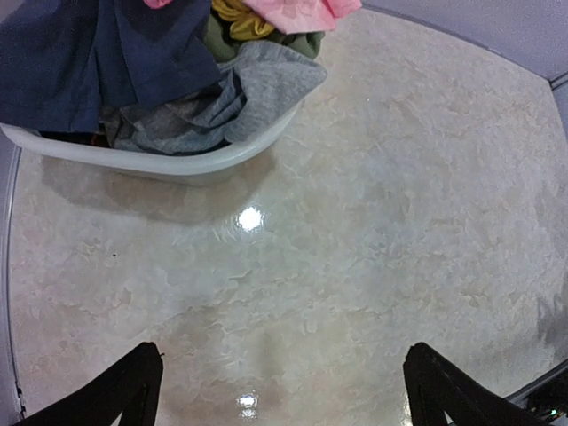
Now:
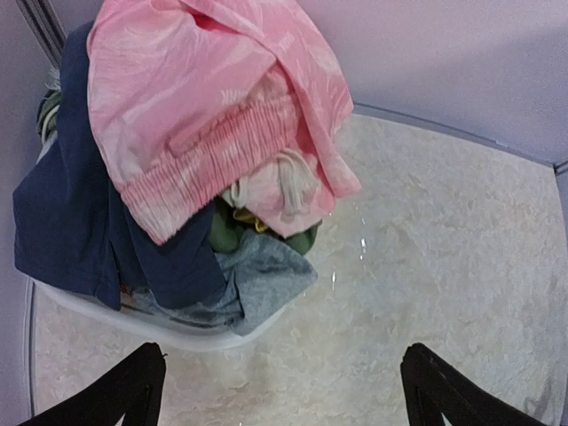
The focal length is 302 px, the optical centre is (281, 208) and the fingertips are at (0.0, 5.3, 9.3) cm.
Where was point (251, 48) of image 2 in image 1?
out of view
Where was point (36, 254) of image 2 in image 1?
[9, 89]
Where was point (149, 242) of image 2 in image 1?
[138, 26]
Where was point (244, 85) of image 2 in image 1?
out of view
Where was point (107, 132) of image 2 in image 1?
out of view
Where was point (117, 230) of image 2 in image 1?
[105, 29]
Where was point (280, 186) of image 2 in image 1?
out of view
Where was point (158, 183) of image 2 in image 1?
out of view
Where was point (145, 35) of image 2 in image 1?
out of view
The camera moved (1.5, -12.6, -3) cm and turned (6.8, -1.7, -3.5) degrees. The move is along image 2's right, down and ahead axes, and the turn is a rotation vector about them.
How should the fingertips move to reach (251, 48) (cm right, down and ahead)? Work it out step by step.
Match in image 1: out of view, so can't triangulate
Estimated depth ≈ 16.9 cm
Right of the camera ≈ -1.9 cm
Down from the camera ≈ -9.9 cm
Offset = (right, down, depth) - fingertips = (-1.9, -9.9, 16.9) - (0.0, 5.3, 9.3) = (-1.9, -15.2, 7.6) cm
Between the fingers? no
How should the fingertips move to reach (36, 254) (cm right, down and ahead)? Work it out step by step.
Match in image 1: (9, 89)
Lens distortion: too large to triangulate
Estimated depth ≈ 20.4 cm
Right of the camera ≈ -21.6 cm
Down from the camera ≈ 4.0 cm
Offset = (right, down, depth) - fingertips = (-21.6, 4.0, 20.4) - (0.0, 5.3, 9.3) = (-21.6, -1.3, 11.1) cm
Between the fingers? no
